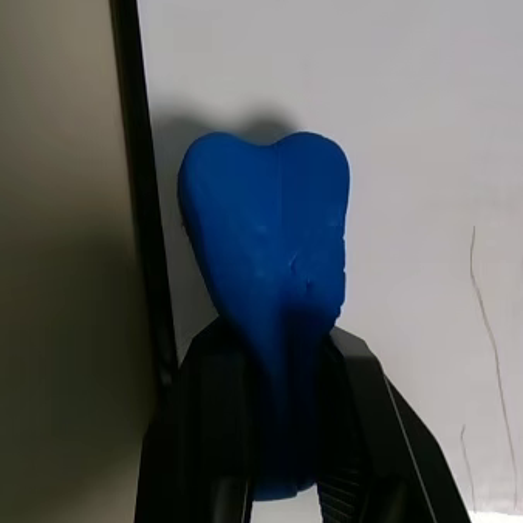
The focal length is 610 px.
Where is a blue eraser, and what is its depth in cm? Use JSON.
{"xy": [263, 208], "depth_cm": 12.0}
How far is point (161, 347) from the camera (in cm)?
15.1
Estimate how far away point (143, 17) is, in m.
0.148
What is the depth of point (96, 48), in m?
0.145
